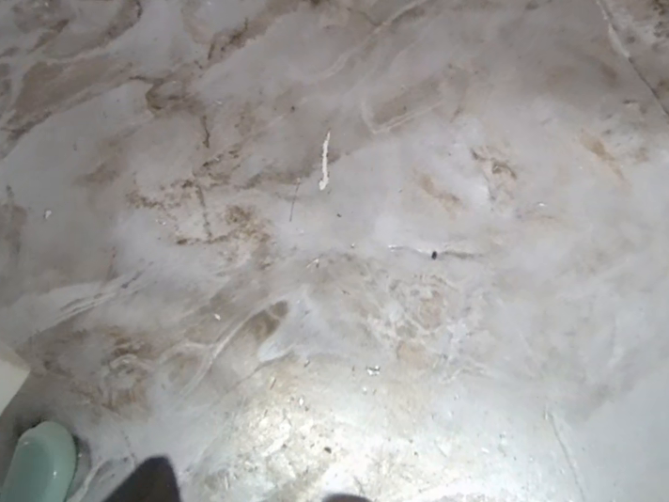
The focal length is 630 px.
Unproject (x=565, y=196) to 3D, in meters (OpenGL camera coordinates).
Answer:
(0.072, 0.015, -0.190)

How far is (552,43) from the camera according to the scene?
0.183 meters

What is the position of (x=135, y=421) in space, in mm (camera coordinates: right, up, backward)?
(-68, -54, -256)

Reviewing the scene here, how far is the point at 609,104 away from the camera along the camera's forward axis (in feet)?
0.592

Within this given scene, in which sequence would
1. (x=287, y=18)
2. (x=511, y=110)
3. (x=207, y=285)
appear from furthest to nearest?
(x=207, y=285), (x=287, y=18), (x=511, y=110)

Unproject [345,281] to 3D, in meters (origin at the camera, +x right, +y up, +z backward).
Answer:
(0.005, -0.008, -0.220)

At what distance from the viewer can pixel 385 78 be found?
0.668ft

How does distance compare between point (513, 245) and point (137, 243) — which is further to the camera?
point (137, 243)

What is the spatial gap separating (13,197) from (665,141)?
0.233 m

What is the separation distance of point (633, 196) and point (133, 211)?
6.80 inches

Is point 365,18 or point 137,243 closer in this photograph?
point 365,18

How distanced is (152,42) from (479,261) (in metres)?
0.136

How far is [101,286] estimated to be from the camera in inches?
9.94

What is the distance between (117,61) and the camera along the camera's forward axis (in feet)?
0.777

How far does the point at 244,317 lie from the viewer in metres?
0.235

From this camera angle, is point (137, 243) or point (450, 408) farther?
point (137, 243)

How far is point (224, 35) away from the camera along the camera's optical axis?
221mm

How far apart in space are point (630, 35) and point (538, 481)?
0.134m

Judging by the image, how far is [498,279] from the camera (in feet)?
0.661

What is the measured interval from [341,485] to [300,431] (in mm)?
22

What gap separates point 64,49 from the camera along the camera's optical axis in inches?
9.58

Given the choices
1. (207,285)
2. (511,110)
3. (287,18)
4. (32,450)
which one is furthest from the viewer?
(32,450)
